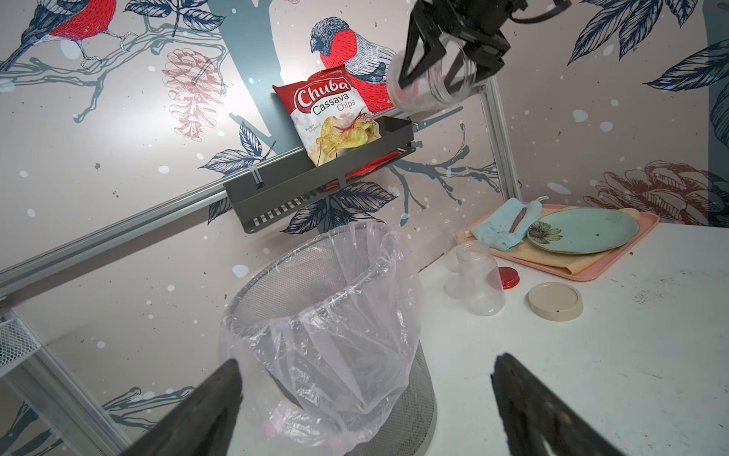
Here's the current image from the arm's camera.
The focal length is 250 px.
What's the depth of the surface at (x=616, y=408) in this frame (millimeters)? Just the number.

311

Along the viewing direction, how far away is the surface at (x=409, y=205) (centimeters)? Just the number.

77.6

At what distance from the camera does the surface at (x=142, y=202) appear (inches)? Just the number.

20.0

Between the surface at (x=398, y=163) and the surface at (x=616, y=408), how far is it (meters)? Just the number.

0.608

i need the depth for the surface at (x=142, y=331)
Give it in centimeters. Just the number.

52.8

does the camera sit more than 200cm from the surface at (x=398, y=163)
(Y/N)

N

